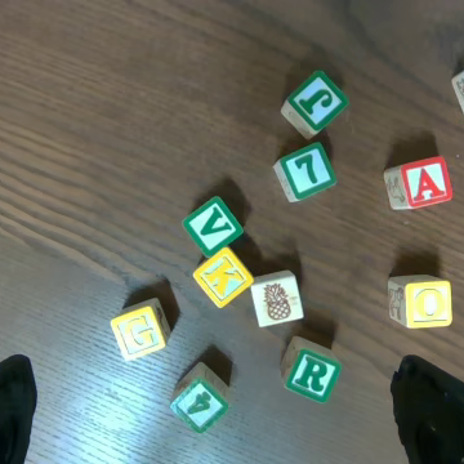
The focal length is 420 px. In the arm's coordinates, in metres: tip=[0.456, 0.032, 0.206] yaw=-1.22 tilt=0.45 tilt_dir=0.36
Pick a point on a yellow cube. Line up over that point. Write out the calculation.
Yellow cube: pixel (223, 277)
Where the gripper would land: (209, 283)
Gap right in the picture ≈ 0.010 m
Gap up in the picture ≈ 0.004 m
Picture right, in the arm's axes = (cos(yaw), sin(yaw)) = (cos(-1.22), sin(-1.22)) = (0.344, -0.939)
Picture up, in the arm's axes = (-sin(yaw), cos(yaw)) = (0.939, 0.344)
Move = gap right · picture right + gap up · picture up = 0.010 · (0.344, -0.939) + 0.004 · (0.939, 0.344) = (0.007, -0.008) m
Target = tip + move = (0.456, 0.032) + (0.007, -0.008) = (0.463, 0.024) m
Distance to move = √(0.007² + (-0.008)²) = 0.011 m
Lined up already (within 0.02 m)? 0.011 < 0.02, so yes
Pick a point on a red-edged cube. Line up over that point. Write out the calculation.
Red-edged cube: pixel (418, 181)
Where the gripper would land: (209, 283)
Gap right in the picture ≈ 0.135 m
Gap up in the picture ≈ 0.068 m
Picture right, in the arm's axes = (cos(yaw), sin(yaw)) = (cos(-1.22), sin(-1.22)) = (0.344, -0.939)
Picture up, in the arm's axes = (-sin(yaw), cos(yaw)) = (0.939, 0.344)
Move = gap right · picture right + gap up · picture up = 0.135 · (0.344, -0.939) + 0.068 · (0.939, 0.344) = (0.110, -0.103) m
Target = tip + move = (0.456, 0.032) + (0.110, -0.103) = (0.566, -0.071) m
Distance to move = √(0.110² + (-0.103)²) = 0.151 m
Lined up already (within 0.02 m)? 0.151 ≥ 0.02, so no
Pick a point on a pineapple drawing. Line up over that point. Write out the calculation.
Pineapple drawing: pixel (277, 303)
Where the gripper would land: (209, 283)
Gap right in the picture ≈ 0.045 m
Gap up in the picture ≈ -0.013 m
Picture right, in the arm's axes = (cos(yaw), sin(yaw)) = (cos(-1.22), sin(-1.22)) = (0.344, -0.939)
Picture up, in the arm's axes = (-sin(yaw), cos(yaw)) = (0.939, 0.344)
Move = gap right · picture right + gap up · picture up = 0.045 · (0.344, -0.939) + (-0.013) · (0.939, 0.344) = (0.003, -0.047) m
Target = tip + move = (0.456, 0.032) + (0.003, -0.047) = (0.459, -0.015) m
Distance to move = √(0.003² + (-0.047)²) = 0.047 m
Lined up already (within 0.02 m)? 0.047 ≥ 0.02, so no
